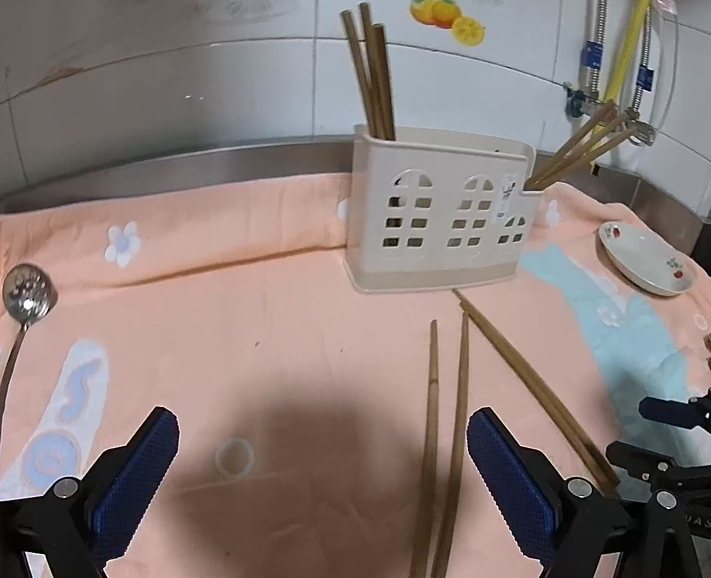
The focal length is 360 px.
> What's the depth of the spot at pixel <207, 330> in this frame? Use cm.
Approximately 27.6cm.
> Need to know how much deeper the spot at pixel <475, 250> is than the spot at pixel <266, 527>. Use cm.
Close to 17.4cm.
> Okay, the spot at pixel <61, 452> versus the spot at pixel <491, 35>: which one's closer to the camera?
The spot at pixel <61, 452>.
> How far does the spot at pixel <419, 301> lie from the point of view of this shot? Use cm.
Roughly 33.2cm.
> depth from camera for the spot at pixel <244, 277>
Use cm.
It's 33.6cm away.
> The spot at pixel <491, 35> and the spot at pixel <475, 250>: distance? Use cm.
The distance is about 27.0cm.
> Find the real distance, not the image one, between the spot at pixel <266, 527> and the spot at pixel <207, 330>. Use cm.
Close to 16.7cm.
